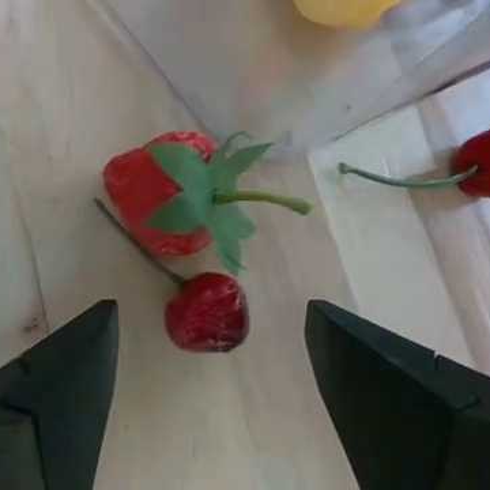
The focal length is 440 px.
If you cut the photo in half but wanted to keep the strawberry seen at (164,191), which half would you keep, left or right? Left
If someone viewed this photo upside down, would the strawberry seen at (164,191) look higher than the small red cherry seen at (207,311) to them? No
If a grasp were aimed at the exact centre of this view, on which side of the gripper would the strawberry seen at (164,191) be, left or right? Left
